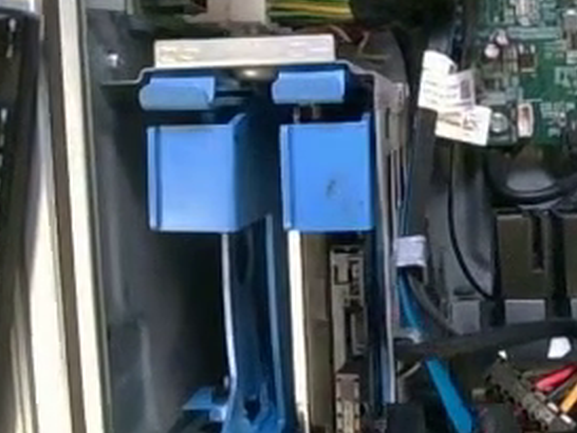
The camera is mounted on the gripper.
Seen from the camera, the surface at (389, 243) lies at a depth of 217mm.
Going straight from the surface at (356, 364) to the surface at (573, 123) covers 160mm.
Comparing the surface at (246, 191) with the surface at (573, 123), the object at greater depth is the surface at (573, 123).
